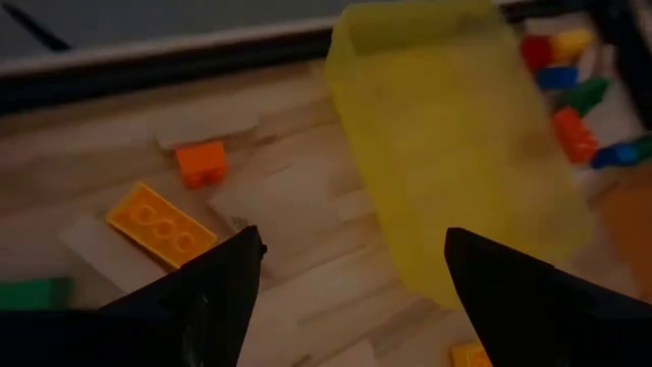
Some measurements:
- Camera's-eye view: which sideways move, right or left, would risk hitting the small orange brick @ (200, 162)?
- Left.
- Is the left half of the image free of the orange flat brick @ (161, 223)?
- No.
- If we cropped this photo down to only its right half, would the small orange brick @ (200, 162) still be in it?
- No.
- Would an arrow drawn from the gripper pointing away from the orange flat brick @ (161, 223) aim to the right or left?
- Right.
